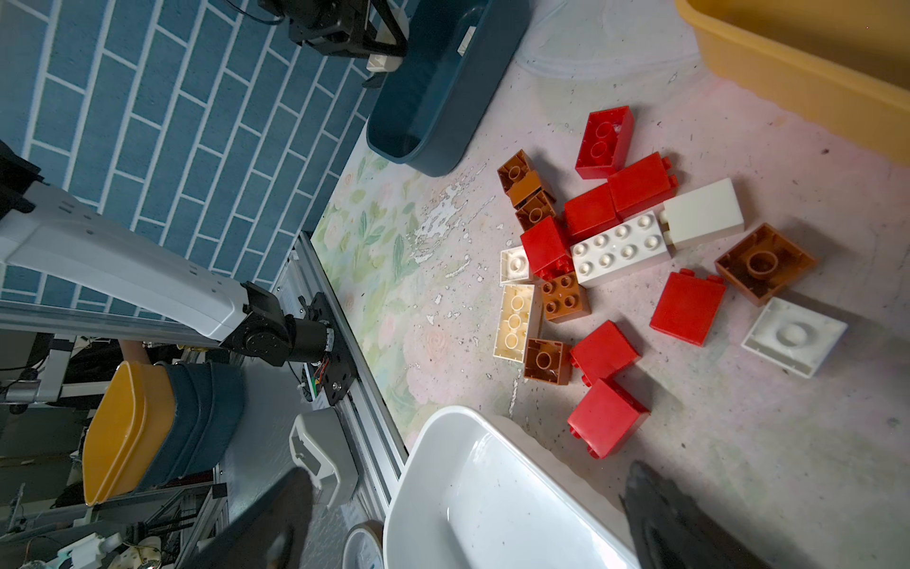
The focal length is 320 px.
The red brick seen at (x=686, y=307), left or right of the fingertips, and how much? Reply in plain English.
Best guess: 148 mm right.

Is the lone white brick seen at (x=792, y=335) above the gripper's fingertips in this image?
Yes.

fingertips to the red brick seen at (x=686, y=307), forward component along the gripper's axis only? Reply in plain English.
Close to 123 mm.

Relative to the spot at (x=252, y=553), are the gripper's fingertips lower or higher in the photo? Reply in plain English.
The gripper's fingertips are higher in the photo.

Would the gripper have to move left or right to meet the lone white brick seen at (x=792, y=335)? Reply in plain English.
Right for the lone white brick seen at (x=792, y=335).

